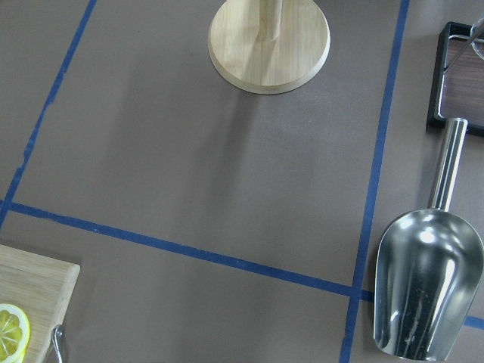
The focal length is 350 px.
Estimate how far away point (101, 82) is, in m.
0.438
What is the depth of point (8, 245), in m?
0.391
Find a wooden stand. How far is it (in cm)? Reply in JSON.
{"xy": [269, 44], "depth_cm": 42.8}
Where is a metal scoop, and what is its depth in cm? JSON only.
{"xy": [431, 251], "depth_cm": 33.9}
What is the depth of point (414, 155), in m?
0.396
